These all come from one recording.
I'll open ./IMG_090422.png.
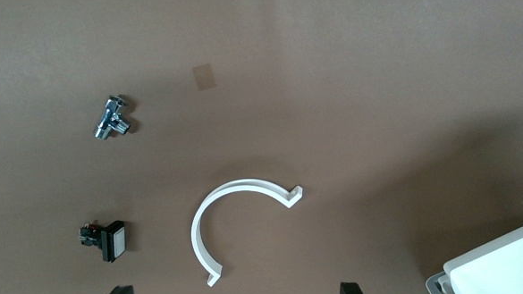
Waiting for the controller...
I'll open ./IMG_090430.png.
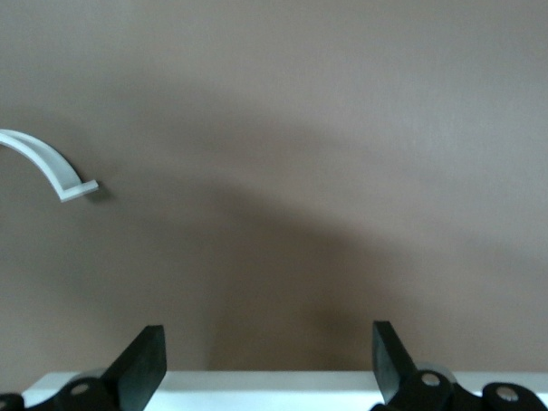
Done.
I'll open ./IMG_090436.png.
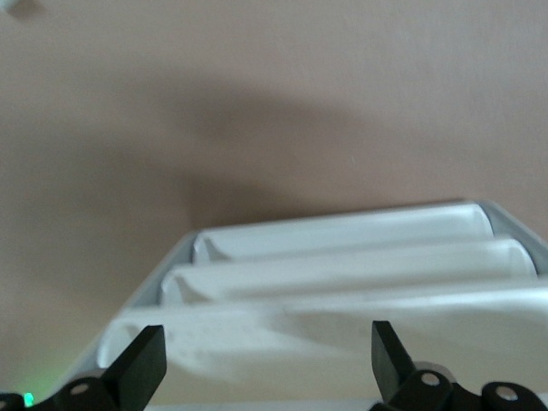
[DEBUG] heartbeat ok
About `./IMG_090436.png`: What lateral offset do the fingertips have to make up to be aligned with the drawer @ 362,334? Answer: 48mm to the right.
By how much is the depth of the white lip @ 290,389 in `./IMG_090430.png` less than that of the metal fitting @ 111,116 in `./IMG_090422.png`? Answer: 284mm.
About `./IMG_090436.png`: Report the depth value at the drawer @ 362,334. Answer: About 186mm.
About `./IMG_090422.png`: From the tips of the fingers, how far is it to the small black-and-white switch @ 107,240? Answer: About 373mm.
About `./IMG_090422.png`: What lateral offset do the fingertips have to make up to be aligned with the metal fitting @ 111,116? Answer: 181mm to the left.
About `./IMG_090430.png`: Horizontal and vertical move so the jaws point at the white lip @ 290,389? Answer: 9mm to the right; 22mm down.
